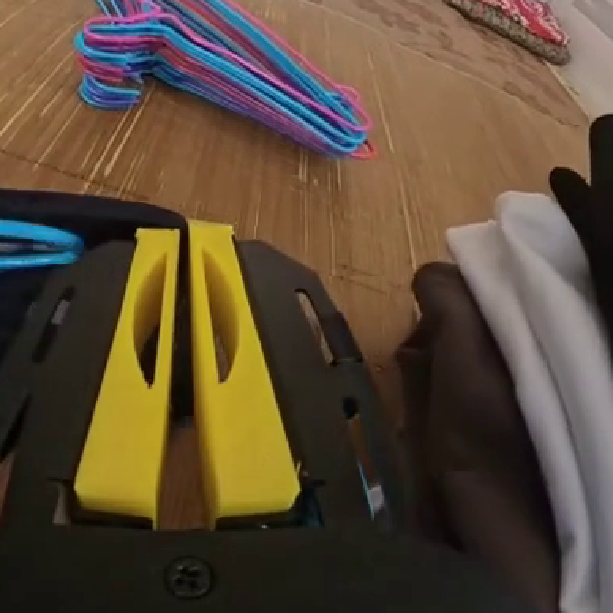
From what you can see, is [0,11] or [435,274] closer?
[435,274]

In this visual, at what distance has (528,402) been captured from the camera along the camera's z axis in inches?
9.88

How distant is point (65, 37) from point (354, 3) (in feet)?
4.027

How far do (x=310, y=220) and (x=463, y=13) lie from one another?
2162mm

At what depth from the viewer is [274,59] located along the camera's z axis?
2.411 feet

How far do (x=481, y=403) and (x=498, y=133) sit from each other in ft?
4.170

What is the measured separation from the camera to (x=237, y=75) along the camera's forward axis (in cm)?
66.0

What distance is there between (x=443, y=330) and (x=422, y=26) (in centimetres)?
184.5

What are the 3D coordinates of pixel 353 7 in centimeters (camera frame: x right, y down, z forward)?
(23.2, -110.7, 145.8)

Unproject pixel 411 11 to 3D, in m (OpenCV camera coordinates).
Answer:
(0.547, -1.289, 1.742)

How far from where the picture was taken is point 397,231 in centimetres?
81.4

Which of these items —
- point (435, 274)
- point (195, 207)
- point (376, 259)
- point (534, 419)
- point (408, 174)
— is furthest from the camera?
point (408, 174)

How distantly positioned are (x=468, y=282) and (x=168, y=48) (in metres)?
0.665

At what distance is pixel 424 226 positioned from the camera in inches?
33.75

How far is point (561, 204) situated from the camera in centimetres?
32.2

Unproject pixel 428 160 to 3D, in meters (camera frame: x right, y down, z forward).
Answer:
(0.297, -0.329, 1.003)

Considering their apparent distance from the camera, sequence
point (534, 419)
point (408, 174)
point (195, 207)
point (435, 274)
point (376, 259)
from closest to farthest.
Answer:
point (534, 419) → point (435, 274) → point (195, 207) → point (376, 259) → point (408, 174)

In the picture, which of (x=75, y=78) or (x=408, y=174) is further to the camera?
(x=408, y=174)

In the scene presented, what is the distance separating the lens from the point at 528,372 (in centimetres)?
26.1

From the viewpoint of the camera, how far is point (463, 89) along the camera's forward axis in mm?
1381

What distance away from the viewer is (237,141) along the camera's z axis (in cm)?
75.9

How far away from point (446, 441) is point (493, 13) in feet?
8.596
